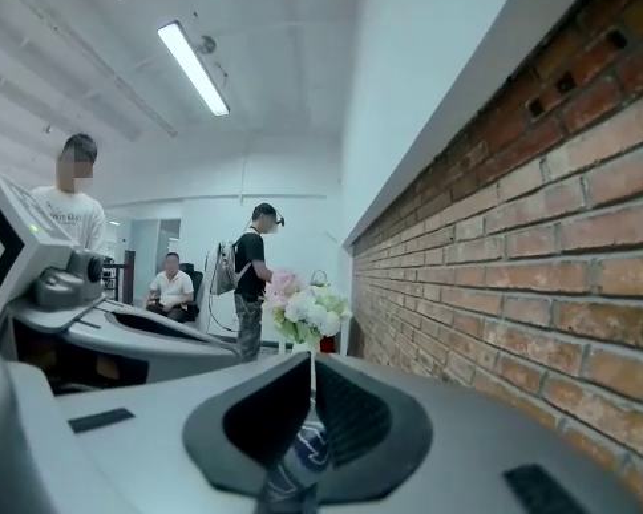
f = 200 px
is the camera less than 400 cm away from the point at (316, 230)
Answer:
yes
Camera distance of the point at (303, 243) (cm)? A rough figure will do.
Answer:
roughly 264 cm
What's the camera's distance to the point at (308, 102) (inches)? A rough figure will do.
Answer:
roughly 84 in
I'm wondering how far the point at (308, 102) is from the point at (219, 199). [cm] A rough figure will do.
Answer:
roughly 180 cm
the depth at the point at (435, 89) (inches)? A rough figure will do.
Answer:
roughly 13 in
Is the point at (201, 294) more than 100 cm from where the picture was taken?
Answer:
yes
